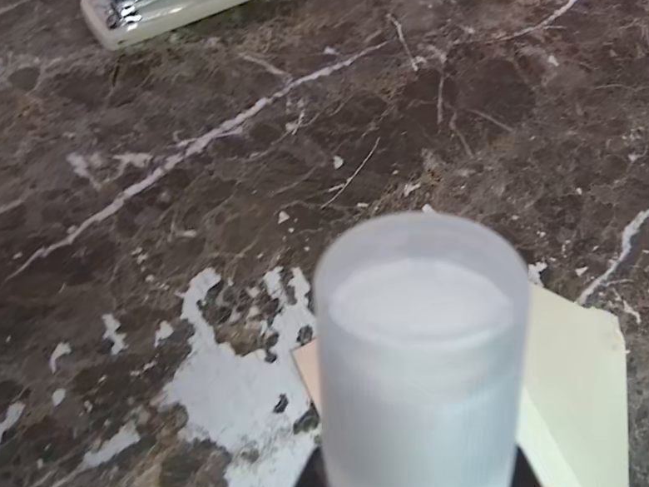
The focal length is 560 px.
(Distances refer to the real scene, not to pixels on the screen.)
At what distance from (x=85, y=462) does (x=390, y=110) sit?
0.844ft

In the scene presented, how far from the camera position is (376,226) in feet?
0.23

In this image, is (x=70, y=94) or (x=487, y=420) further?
(x=70, y=94)

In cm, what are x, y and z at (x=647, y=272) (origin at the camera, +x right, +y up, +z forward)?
(22.9, -2.0, 37.2)

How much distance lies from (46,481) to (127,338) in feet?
0.21

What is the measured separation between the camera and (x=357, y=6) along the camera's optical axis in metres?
0.43

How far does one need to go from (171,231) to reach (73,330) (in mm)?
65

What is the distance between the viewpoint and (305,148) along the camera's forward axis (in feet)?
1.22

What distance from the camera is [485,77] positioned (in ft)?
1.37

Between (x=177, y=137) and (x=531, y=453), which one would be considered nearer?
(x=531, y=453)

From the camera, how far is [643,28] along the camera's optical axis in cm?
47.2

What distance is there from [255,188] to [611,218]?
25.4 cm

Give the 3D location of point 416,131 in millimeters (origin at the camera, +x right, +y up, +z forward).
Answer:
(67, 76, 390)

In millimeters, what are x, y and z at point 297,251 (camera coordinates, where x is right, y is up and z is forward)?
(-14, -3, 345)

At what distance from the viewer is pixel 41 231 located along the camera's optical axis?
331 millimetres

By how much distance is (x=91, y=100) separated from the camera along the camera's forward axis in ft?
1.20

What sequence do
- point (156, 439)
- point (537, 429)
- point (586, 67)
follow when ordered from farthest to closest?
point (586, 67) → point (537, 429) → point (156, 439)

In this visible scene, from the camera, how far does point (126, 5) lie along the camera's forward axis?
1.210ft

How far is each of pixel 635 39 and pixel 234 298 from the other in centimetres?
41.6

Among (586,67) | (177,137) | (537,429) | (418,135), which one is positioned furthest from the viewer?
(586,67)

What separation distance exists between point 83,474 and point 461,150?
10.85 inches

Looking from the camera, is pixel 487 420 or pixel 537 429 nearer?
pixel 487 420

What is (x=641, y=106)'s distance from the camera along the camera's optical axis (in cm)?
43.3
